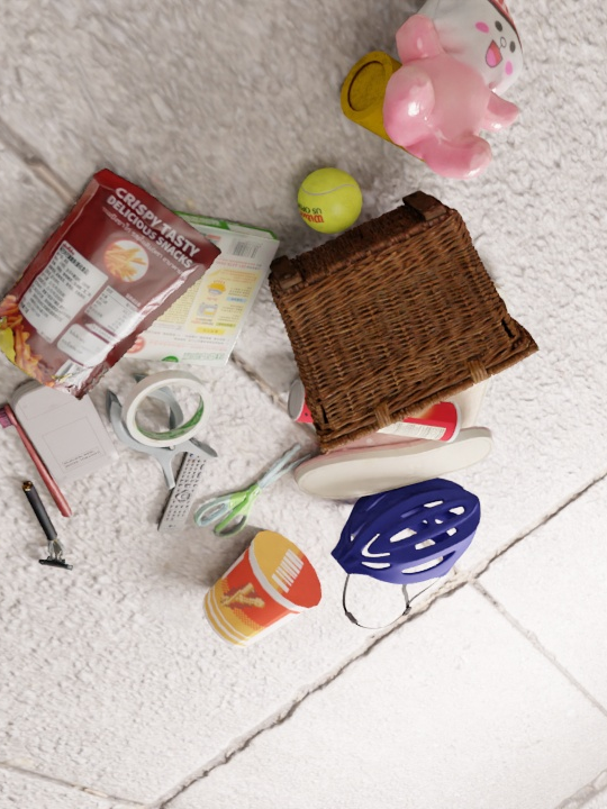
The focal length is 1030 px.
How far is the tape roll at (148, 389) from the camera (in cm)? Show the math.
Edge pixels: (124, 410), (206, 410)
Physical size across the view ≈ 8.9 cm
Apparent size = 206 - 124 = 82 px
Depth = focal length * physical size / apparent size = 1030 * 8.9 / 82 = 111.8 cm
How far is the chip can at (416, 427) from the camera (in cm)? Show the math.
Edge pixels: (287, 400), (460, 426)
Physical size across the view ≈ 21.6 cm
Apparent size = sqrt((460 - 287)^2 + (426 - 400)^2) = 175 px
Depth = focal length * physical size / apparent size = 1030 * 21.6 / 175 = 127.1 cm
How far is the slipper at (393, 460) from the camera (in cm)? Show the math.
Edge pixels: (295, 481), (493, 446)
Physical size across the view ≈ 26.6 cm
Apparent size = sqrt((493 - 295)^2 + (481 - 446)^2) = 201 px
Depth = focal length * physical size / apparent size = 1030 * 26.6 / 201 = 136.3 cm
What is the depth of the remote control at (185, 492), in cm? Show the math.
Edge pixels: (195, 454), (169, 531)
Physical size across the view ≈ 10.0 cm
Apparent size = sqrt((195 - 169)^2 + (531 - 454)^2) = 81 px
Depth = focal length * physical size / apparent size = 1030 * 10.0 / 81 = 127.2 cm
